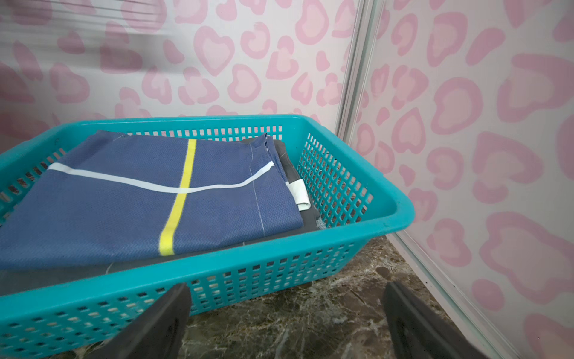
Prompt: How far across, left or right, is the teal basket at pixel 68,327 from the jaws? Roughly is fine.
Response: 0.14 m left

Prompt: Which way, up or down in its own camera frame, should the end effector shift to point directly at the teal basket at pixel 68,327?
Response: Down

